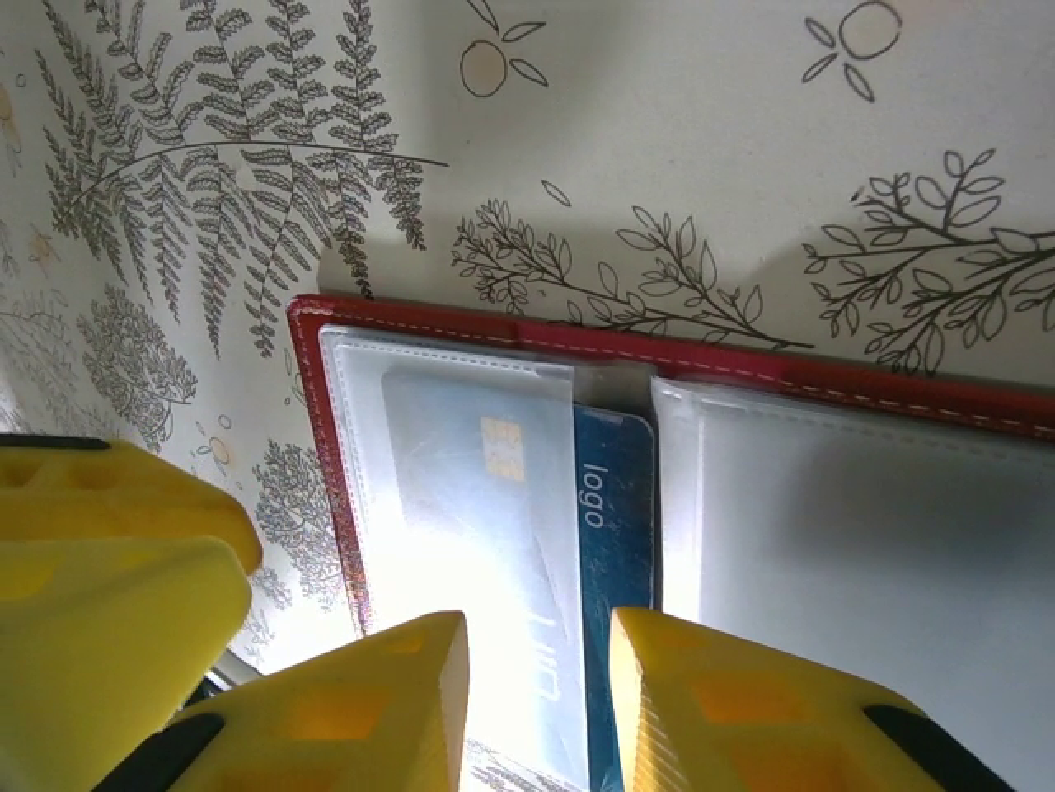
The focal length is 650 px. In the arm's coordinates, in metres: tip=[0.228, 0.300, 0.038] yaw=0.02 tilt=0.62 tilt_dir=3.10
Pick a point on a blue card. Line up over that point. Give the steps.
Blue card: at (614, 528)
Going straight down, the gripper lands at: (612, 563)
Gap right in the image ≈ 0.000 m
Gap up in the image ≈ 0.008 m
Image right, in the arm's axes = (cos(yaw), sin(yaw)) = (cos(0.02), sin(0.02)) = (1.000, 0.020)
Image up, in the arm's axes = (-sin(yaw), cos(yaw)) = (-0.020, 1.000)
Move = gap right × image right + gap up × image up = 0.000 × (1.000, 0.020) + 0.008 × (-0.020, 1.000) = (0.000, 0.008) m
New position = tip + move = (0.228, 0.300) + (0.000, 0.008) = (0.228, 0.308) m
Length of the move = √(0.000² + 0.008²) = 0.008 m
Lined up to begin with (within 0.02 m)? 0.008 < 0.02, so yes
